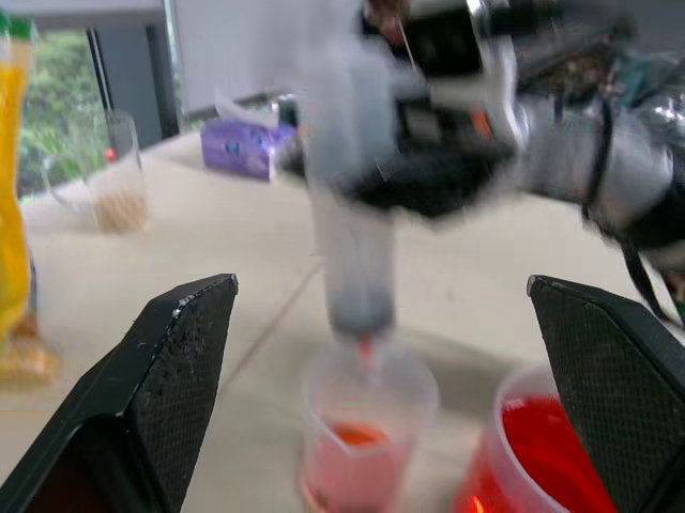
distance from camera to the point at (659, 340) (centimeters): 7
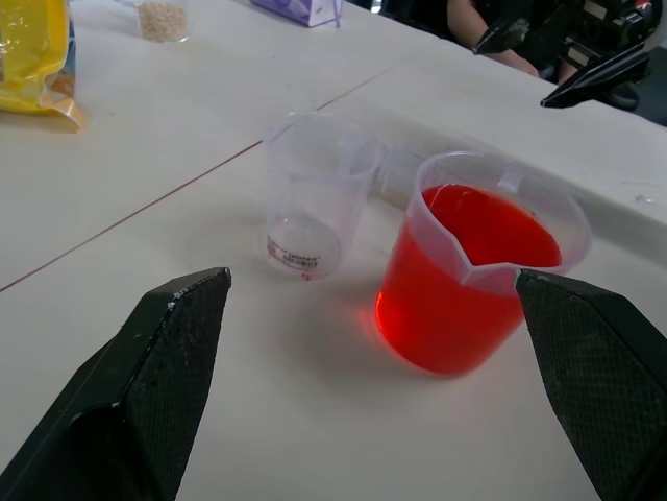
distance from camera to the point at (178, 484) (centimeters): 7
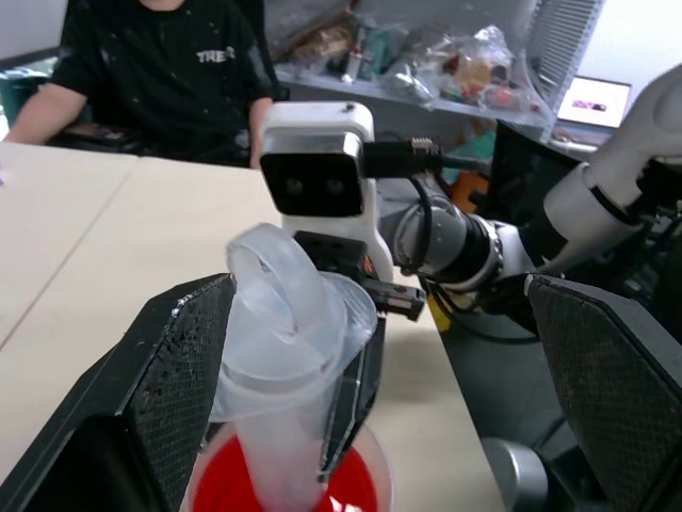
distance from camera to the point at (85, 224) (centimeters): 48
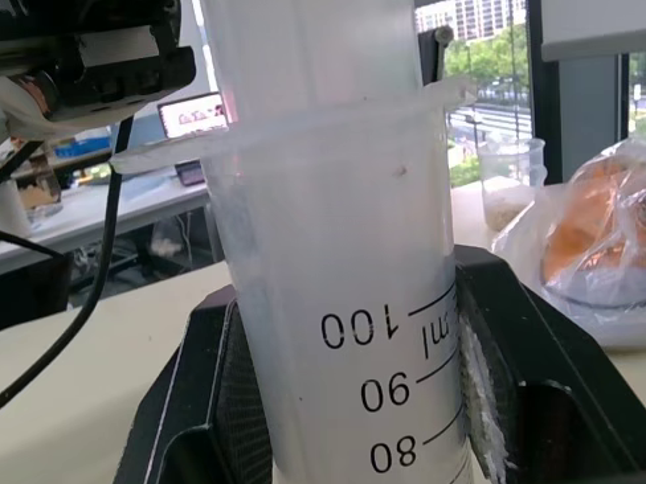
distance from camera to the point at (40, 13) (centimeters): 10
